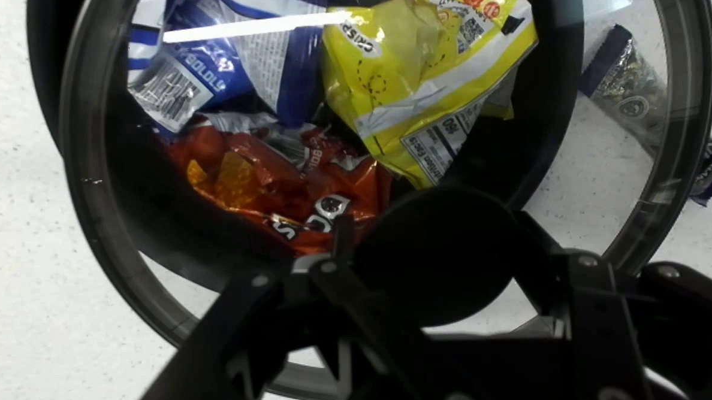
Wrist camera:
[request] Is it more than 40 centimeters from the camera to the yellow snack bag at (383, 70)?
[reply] no
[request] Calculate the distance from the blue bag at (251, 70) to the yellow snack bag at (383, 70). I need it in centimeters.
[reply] 6
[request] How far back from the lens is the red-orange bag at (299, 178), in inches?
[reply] 10
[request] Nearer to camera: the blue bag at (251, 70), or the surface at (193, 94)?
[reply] blue bag at (251, 70)
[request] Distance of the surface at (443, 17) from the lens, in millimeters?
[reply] 206
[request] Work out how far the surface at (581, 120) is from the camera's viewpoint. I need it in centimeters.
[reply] 32
